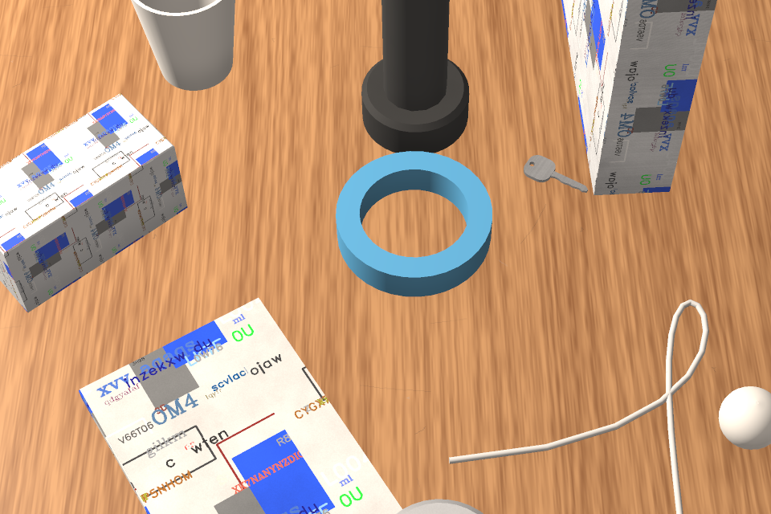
Query: What depth would a depth sensor at the camera report for the ball at pixel column 747, row 418? Answer in centimetres.
Result: 87.8 centimetres
Query: In terms of distance from the camera, does the box at pixel column 83, row 199 exceed point column 466, row 38? Yes or no?
Result: no
Query: Tell me the distance between the box at pixel column 83, row 199 and the ball at pixel column 747, row 418. Answer in centimetres.
Result: 44.9 centimetres
Query: What's the depth of point column 463, row 188 in this frame? Answer in centimetres.
Result: 99.8 centimetres
Query: In this image, which is closer: point column 439, row 426 or point column 570, row 49?
Result: point column 439, row 426
Query: Is the camera more than 50 centimetres away from point column 422, row 87? Yes or no?
Result: yes
Query: Tell me how far it is between point column 570, row 49 and point column 463, row 188. Answer in centimetres.
Result: 17.4 centimetres
